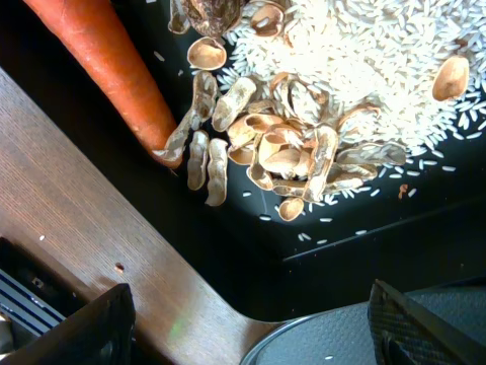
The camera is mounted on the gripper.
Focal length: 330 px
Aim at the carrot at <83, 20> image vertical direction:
Up
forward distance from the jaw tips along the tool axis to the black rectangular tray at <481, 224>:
70 mm
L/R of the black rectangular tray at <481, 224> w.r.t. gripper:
Right
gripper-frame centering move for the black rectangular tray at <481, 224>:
117 mm right, 20 mm down
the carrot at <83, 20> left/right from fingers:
68 mm left
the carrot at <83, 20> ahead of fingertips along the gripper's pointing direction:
76 mm
